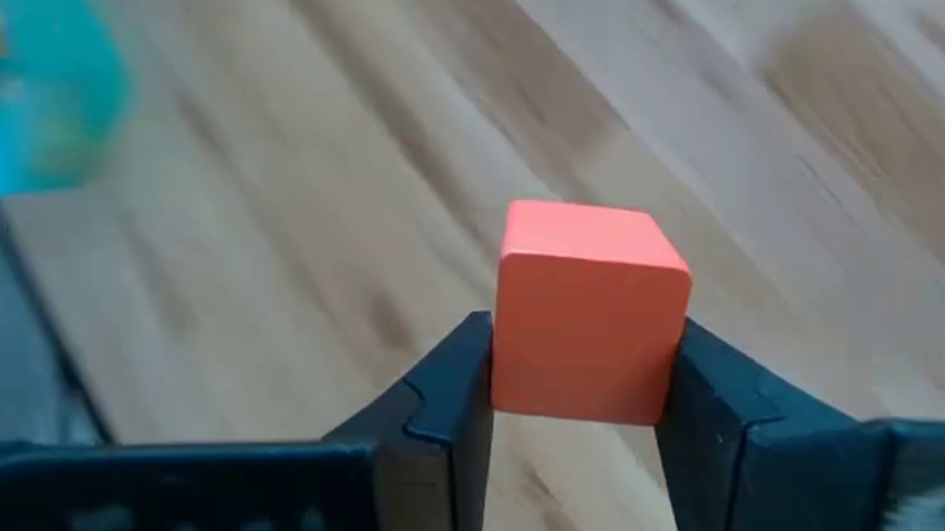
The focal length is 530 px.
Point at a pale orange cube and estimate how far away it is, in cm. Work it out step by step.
Position in the image: (593, 272)
Endpoints: (496, 303), (684, 323)
Size in the image = sqrt((684 - 496)**2 + (323 - 303)**2) = 189 px
Real size ~ 3.0 cm
Distance from the camera = focal length * real size / size in the image = 530 * 3.0 / 189 = 8.4 cm
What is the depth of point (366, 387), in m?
0.280
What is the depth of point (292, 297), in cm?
29.7
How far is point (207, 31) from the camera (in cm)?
31.4
